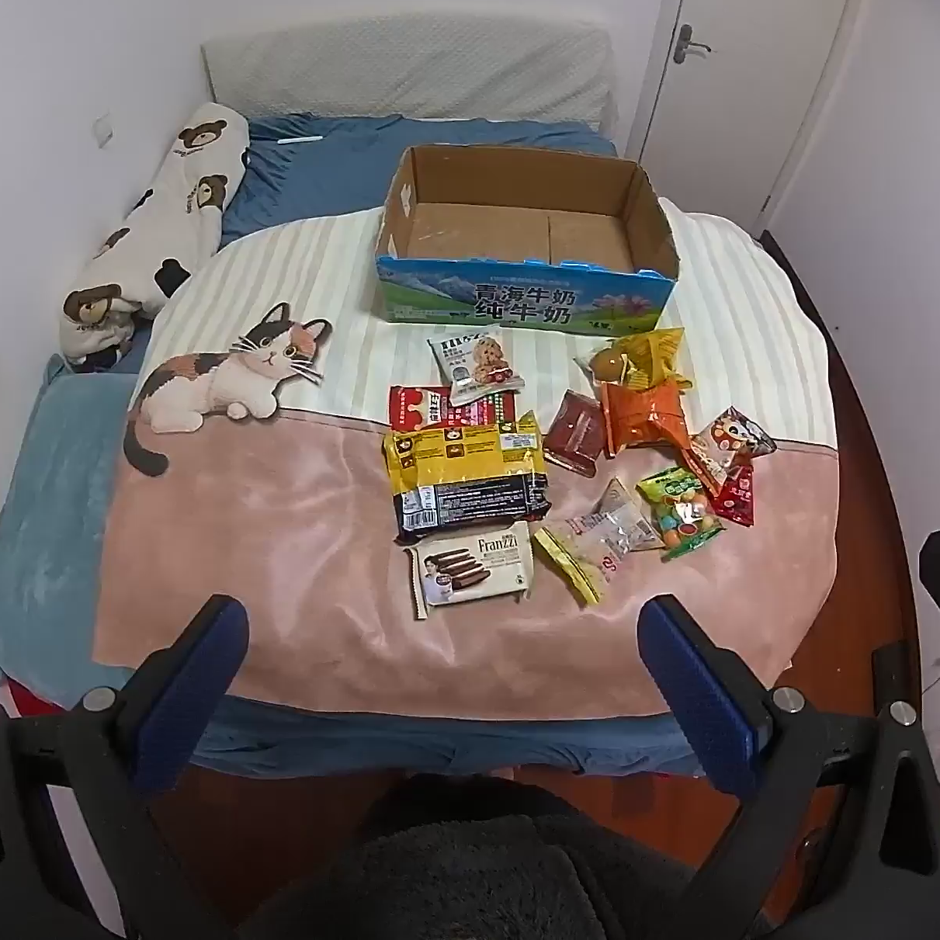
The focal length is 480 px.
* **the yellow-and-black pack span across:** 8 cm
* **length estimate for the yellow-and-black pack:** 12 cm
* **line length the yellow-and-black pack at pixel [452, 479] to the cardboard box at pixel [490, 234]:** 31 cm
